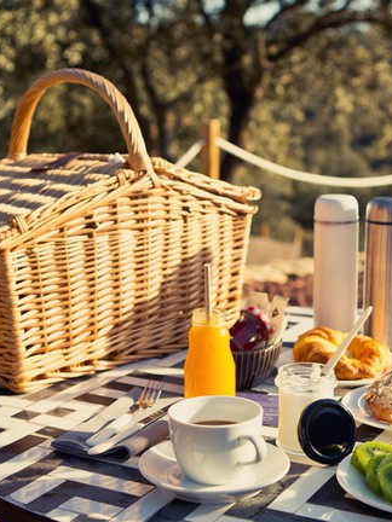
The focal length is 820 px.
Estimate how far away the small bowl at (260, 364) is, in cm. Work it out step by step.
Edge pixels: (232, 352), (281, 352)
Real size ≈ 8.5 cm
Size in the image = 281 − 232 = 49 px
Distance = focal length × real size / size in the image = 820 × 8.5 / 49 = 142.2 cm
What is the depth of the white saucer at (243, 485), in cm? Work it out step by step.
Edge pixels: (137, 466), (289, 469)
Real size ≈ 19.1 cm
Size in the image = √((289 − 137)² + (469 − 466)²) = 152 px
Distance = focal length × real size / size in the image = 820 × 19.1 / 152 = 103.0 cm
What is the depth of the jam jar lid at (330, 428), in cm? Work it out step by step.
Edge pixels: (326, 398), (327, 465)
Real size ≈ 9.0 cm
Size in the image = √((327 − 326)² + (465 − 398)²) = 67 px
Distance = focal length × real size / size in the image = 820 × 9.0 / 67 = 110.1 cm
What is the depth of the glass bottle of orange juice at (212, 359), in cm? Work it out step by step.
Edge pixels: (213, 309), (212, 395)
Real size ≈ 13.9 cm
Size in the image = √((213 − 212)² + (395 − 309)²) = 86 px
Distance = focal length × real size / size in the image = 820 × 13.9 / 86 = 132.5 cm
